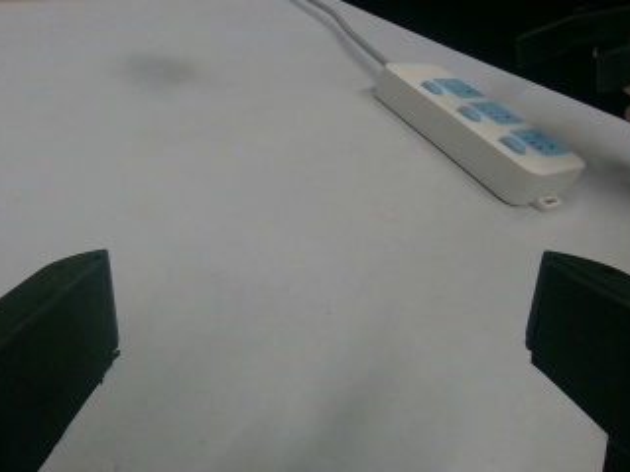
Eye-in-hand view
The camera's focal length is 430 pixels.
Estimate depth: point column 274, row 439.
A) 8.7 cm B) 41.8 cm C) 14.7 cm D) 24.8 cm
C) 14.7 cm
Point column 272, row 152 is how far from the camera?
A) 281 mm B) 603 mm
A) 281 mm
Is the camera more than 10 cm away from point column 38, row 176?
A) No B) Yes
B) Yes
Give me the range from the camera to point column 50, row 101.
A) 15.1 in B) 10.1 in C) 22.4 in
B) 10.1 in
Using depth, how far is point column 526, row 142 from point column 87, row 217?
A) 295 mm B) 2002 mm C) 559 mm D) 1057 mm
A) 295 mm
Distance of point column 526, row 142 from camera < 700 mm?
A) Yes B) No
A) Yes
